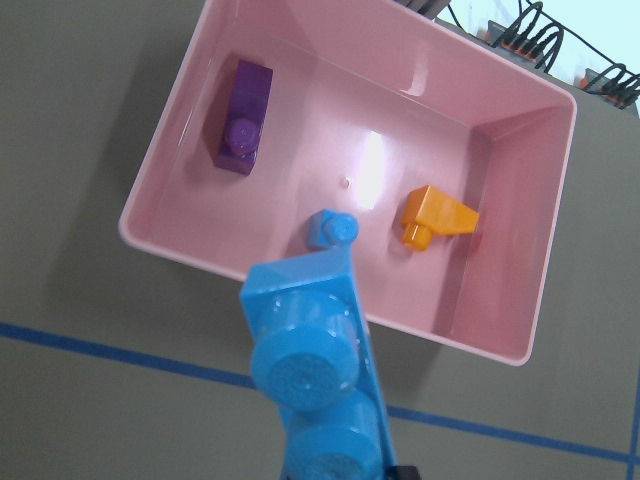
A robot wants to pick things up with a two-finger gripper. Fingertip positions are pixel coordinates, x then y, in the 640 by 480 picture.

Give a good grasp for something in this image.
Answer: [[401, 261], [430, 182]]

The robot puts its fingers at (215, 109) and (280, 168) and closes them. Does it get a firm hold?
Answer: Yes

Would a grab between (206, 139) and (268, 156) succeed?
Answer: Yes

